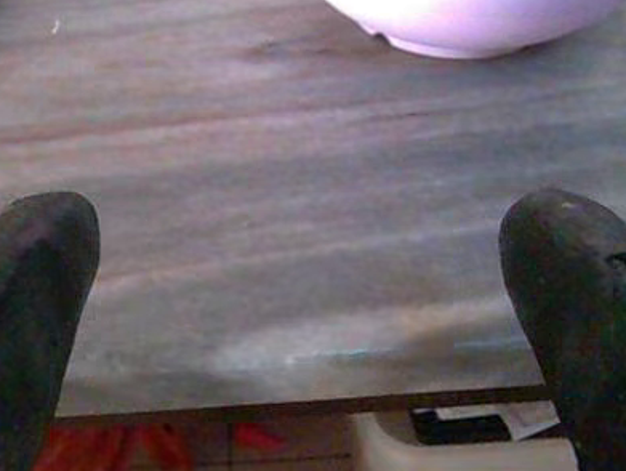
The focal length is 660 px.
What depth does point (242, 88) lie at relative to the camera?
193 mm

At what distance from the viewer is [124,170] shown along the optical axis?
0.164 m

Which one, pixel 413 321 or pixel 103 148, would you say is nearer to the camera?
pixel 413 321

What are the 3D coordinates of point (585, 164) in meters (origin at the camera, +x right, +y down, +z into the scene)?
(0.069, -0.019, 0.171)

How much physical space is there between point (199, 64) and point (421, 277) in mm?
106

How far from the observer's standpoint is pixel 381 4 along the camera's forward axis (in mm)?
178

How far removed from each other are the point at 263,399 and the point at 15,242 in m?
0.067

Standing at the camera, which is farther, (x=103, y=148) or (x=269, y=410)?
(x=103, y=148)

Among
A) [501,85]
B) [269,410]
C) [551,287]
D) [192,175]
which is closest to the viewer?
[551,287]

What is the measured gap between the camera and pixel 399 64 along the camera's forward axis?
20.5 centimetres

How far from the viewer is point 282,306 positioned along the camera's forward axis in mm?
135

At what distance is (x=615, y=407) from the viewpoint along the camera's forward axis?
0.247 ft

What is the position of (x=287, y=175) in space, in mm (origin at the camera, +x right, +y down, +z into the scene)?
(-7, -15, 165)

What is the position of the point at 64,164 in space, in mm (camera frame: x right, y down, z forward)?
(-65, -19, 165)

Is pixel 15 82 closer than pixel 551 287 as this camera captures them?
No

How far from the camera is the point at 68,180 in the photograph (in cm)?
16.1

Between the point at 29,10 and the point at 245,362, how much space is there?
174mm

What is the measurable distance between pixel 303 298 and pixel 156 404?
0.118 feet

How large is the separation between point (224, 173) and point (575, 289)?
0.332 ft

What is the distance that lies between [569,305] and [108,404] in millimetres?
85

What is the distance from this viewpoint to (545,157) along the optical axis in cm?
17.3

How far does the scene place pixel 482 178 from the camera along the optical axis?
0.166 m

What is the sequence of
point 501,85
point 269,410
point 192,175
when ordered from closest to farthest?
point 269,410 < point 192,175 < point 501,85
